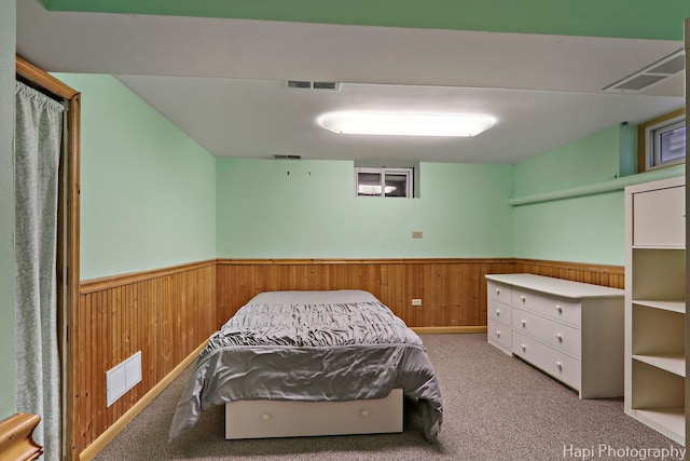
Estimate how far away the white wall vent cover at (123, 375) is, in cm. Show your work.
Edges: (141, 351), (106, 407)
True size ≈ 43.7 cm
Size in the image = √((141 - 106)² + (407 - 351)²) = 66 px
Focal length ≈ 310 px
Depth = focal length · true size / size in the image = 310 · 43.7 / 66 = 205.3 cm
